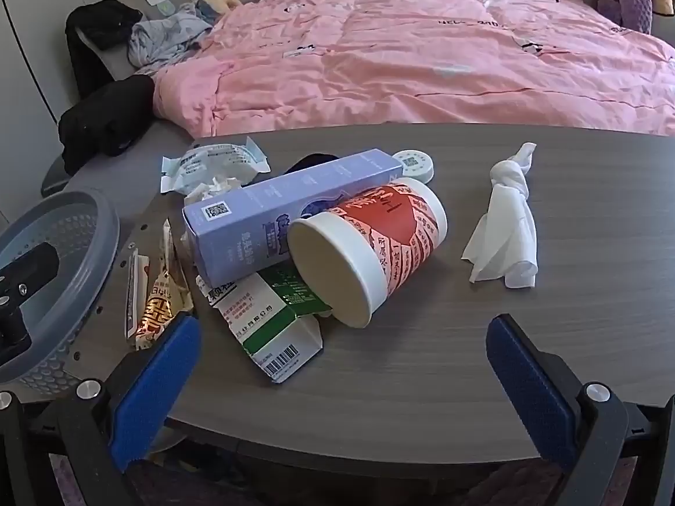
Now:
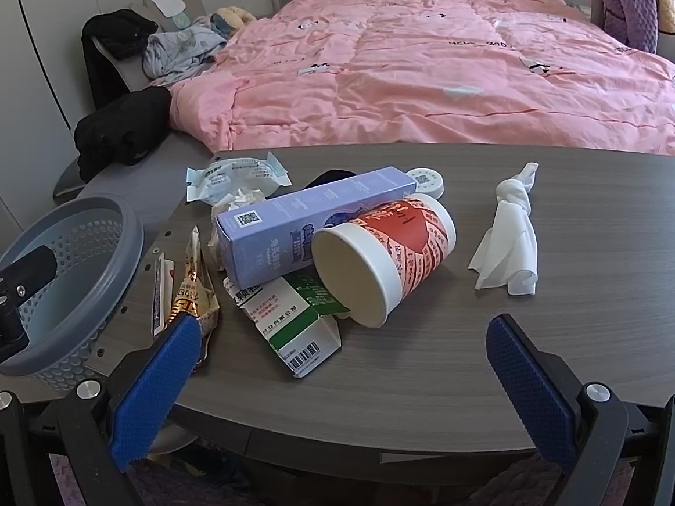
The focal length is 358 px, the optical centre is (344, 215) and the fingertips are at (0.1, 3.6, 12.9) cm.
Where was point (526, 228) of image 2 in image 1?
[524, 215]
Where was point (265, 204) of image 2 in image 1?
[237, 193]
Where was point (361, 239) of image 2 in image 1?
[339, 231]
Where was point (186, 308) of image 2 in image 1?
[160, 308]
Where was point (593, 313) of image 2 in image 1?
[598, 306]
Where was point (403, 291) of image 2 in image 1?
[388, 288]
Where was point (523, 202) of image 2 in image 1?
[521, 185]
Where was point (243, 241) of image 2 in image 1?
[211, 235]
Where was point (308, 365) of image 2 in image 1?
[286, 370]
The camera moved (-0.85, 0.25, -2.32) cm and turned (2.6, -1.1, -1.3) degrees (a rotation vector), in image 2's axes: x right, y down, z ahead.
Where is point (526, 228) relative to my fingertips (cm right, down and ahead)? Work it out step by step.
Match in image 1: (524, 215)
Lens distortion: too large to triangulate
Estimated depth ≈ 24.0 cm
Right of the camera ≈ 13.4 cm
Down from the camera ≈ 1.0 cm
From the fingertips = (right, down, depth) - fingertips = (13.4, 1.0, 24.0) - (0.1, 3.6, 12.9) = (13.3, -2.6, 11.1) cm
Between the fingers? no
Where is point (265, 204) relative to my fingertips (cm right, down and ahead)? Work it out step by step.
Match in image 1: (237, 193)
Lens distortion: too large to triangulate
Estimated depth ≈ 23.5 cm
Right of the camera = (x - centre x) * depth / focal length = (265 - 344) * 23.5 / 358 = -5.2 cm
Down from the camera = (y - centre y) * depth / focal length = (204 - 215) * 23.5 / 358 = -0.7 cm
From the fingertips = (right, down, depth) - fingertips = (-5.2, -0.7, 23.5) - (0.1, 3.6, 12.9) = (-5.3, -4.3, 10.6) cm
Between the fingers? no
